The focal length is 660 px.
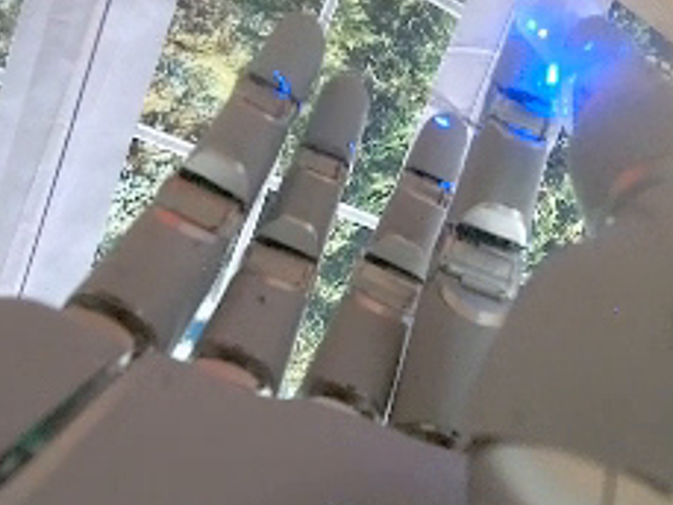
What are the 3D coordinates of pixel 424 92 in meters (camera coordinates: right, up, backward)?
(0.083, 0.137, -0.603)

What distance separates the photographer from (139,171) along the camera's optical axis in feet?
1.841

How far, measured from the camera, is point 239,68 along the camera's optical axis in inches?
21.79

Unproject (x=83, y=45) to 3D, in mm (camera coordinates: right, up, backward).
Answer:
(-192, 147, -518)

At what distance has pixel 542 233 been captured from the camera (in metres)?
0.691

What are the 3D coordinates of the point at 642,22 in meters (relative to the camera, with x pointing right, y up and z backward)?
(0.310, 0.215, -0.642)

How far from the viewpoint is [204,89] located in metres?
0.552

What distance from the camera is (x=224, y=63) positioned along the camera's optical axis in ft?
1.802

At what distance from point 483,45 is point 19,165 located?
0.410 meters

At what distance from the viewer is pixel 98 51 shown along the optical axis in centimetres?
52.2

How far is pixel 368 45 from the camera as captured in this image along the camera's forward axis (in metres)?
0.575

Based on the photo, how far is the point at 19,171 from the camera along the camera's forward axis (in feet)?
1.767

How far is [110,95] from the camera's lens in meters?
0.536

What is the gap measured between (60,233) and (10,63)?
12.8 centimetres
